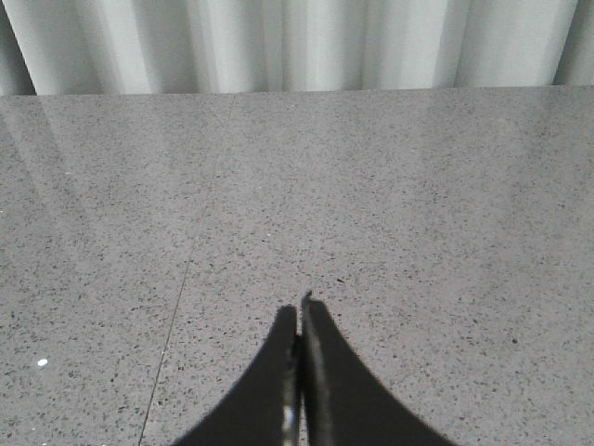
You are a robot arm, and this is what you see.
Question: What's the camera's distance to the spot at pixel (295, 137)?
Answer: 53.9 cm

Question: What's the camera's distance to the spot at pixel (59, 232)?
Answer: 41.0 cm

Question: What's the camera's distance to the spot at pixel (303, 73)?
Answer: 64.2 cm

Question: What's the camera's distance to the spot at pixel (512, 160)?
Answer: 49.1 cm

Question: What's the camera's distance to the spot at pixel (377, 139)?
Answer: 53.2 cm

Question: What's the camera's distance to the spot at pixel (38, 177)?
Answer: 48.2 cm

